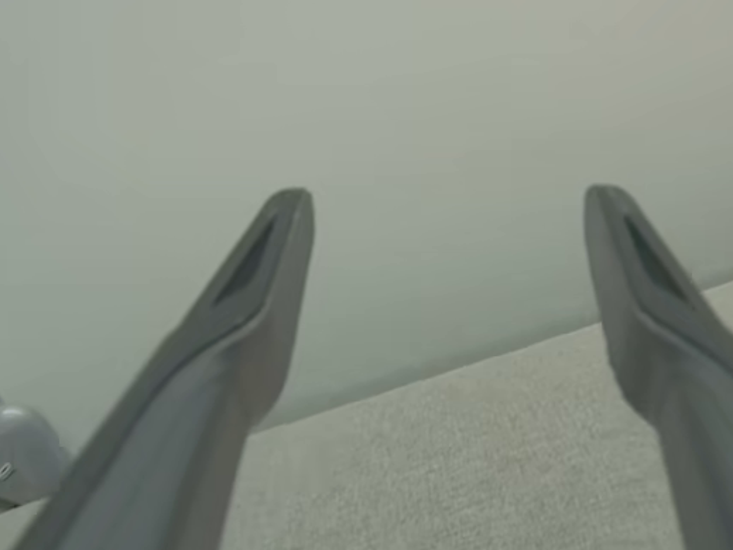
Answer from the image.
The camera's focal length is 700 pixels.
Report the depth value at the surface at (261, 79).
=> 17.7 inches
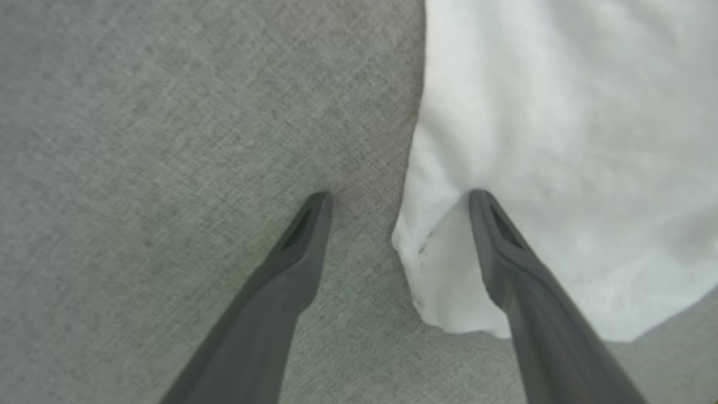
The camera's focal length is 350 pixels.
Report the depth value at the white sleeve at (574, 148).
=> 3.5 inches
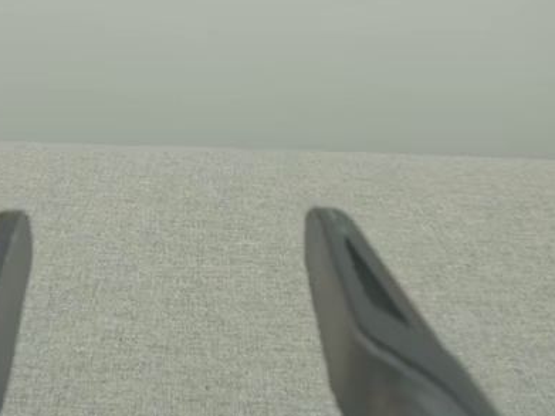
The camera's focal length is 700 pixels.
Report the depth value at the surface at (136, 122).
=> 27.6 inches
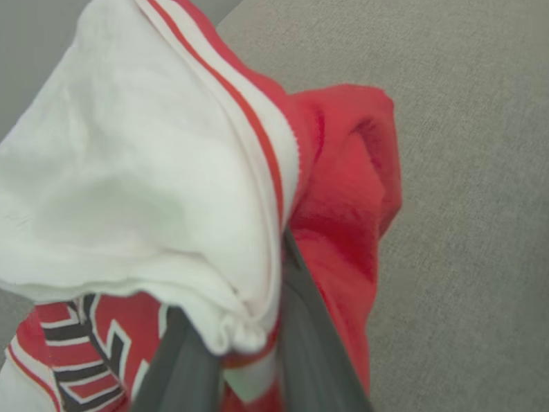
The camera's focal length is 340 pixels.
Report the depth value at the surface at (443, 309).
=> 8.2 inches
